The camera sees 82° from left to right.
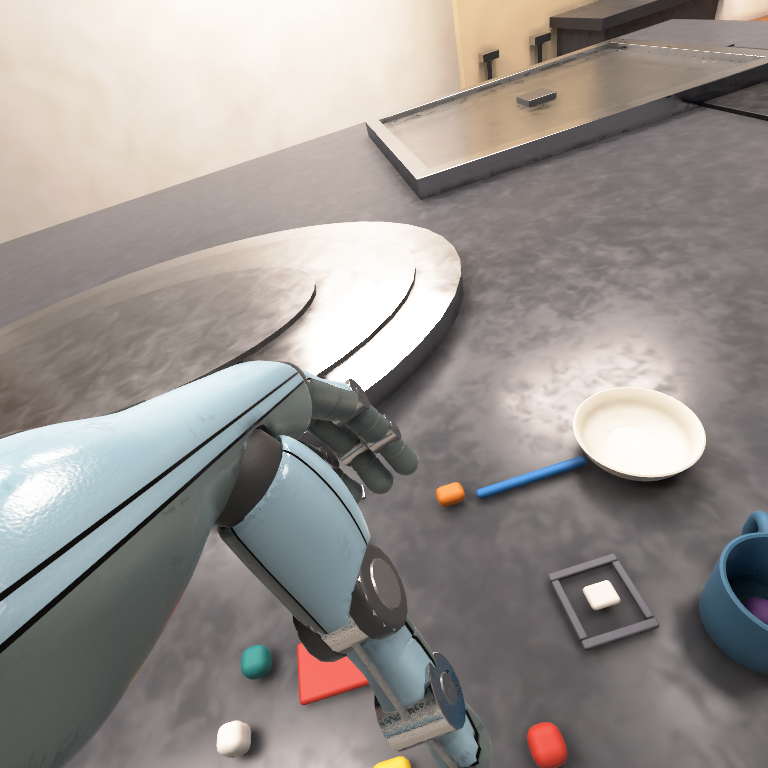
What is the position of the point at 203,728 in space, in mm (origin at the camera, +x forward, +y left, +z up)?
(438, 179, -342)

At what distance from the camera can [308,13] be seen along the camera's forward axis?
283.5 cm

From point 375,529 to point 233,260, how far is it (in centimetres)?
85.4

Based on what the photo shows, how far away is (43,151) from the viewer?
3.014 metres

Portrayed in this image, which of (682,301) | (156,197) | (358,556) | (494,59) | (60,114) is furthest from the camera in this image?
(60,114)

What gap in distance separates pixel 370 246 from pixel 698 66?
1.288 m

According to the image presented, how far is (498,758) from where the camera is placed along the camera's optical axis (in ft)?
1.211

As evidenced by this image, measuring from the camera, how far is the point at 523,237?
971 mm

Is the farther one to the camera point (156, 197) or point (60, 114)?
point (60, 114)

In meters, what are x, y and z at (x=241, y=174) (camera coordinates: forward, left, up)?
(1.954, 0.632, 0.929)

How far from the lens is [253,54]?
114.56 inches

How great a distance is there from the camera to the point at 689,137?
1129 mm

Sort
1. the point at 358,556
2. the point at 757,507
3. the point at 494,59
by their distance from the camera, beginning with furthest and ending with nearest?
the point at 494,59 > the point at 757,507 > the point at 358,556

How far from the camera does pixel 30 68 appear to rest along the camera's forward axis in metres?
2.736

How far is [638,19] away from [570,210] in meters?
2.141

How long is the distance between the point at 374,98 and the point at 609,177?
2718mm

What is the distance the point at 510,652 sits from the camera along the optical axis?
0.421 meters

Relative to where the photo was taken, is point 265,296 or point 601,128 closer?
point 265,296

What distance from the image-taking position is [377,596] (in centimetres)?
11.1

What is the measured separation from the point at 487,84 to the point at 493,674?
2.081 metres

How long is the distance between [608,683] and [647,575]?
111 millimetres

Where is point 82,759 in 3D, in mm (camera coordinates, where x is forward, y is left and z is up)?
(444, 304, -378)

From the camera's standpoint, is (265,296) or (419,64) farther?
(419,64)
